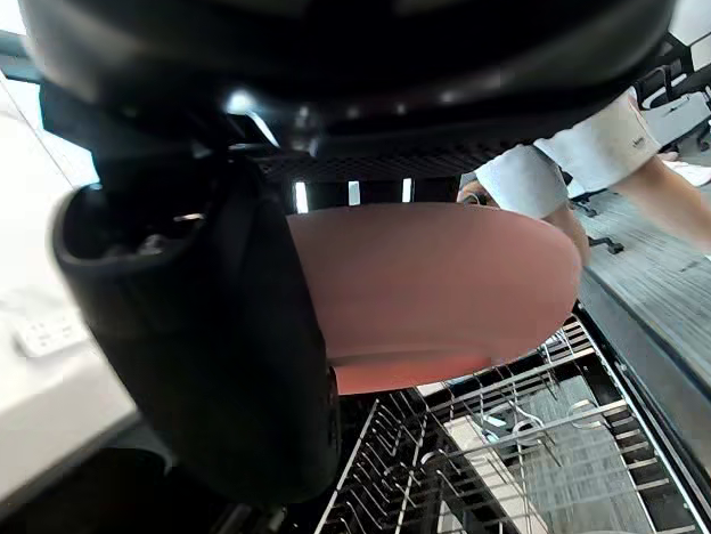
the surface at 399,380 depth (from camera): 5.2 inches
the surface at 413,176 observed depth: 3.5 inches
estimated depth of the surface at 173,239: 1.9 inches
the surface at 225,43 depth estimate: 1.7 inches
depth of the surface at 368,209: 3.3 inches
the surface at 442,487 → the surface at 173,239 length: 24.8 inches
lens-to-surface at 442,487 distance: 21.4 inches
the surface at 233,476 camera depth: 2.6 inches
